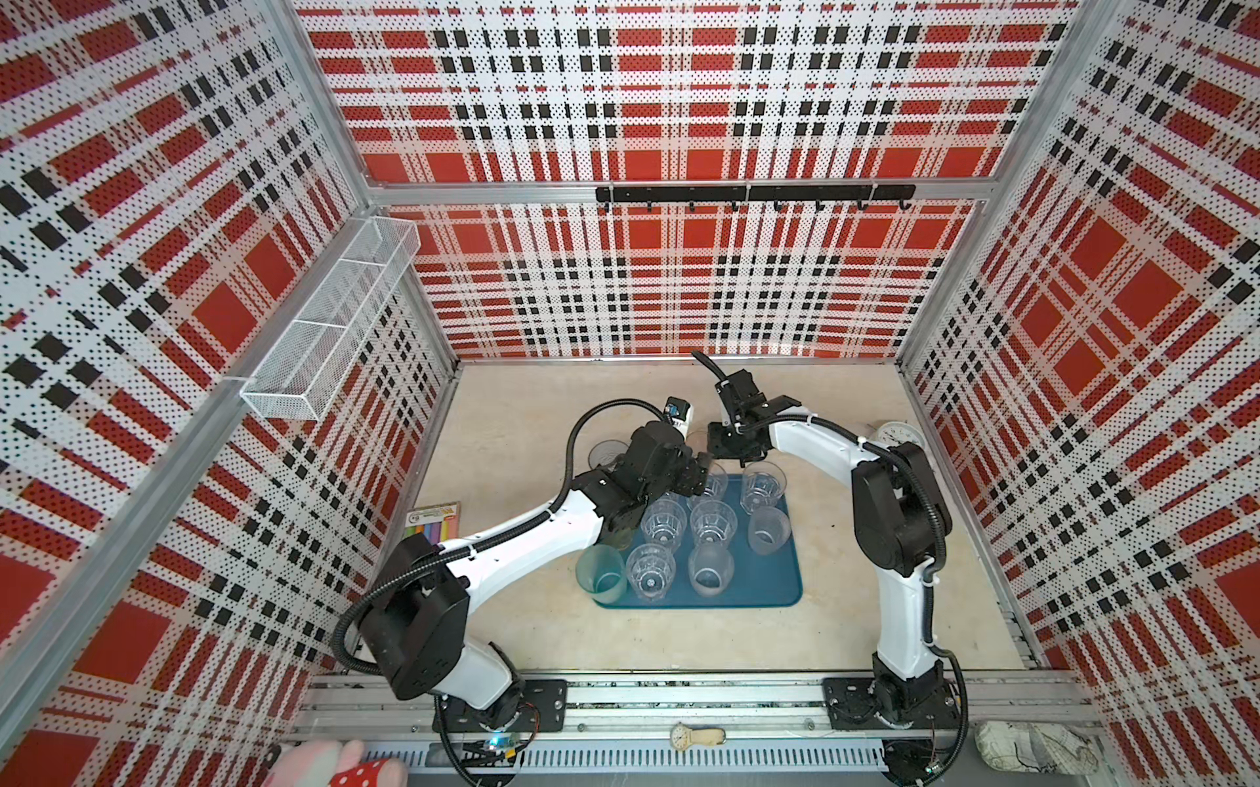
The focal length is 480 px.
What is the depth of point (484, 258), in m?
1.048
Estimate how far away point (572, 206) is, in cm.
95.9
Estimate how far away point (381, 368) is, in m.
0.988
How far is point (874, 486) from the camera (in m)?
0.532
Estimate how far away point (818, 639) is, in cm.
82.2
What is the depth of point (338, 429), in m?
0.855
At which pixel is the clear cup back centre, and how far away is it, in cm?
(711, 525), 92.9 cm
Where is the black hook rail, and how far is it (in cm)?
(691, 195), 89.3 cm
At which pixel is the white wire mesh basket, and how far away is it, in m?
(296, 378), 0.692 m
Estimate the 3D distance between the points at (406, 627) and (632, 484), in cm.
28.7
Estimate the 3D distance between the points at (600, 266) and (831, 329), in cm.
59.8
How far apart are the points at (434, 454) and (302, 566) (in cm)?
34.5
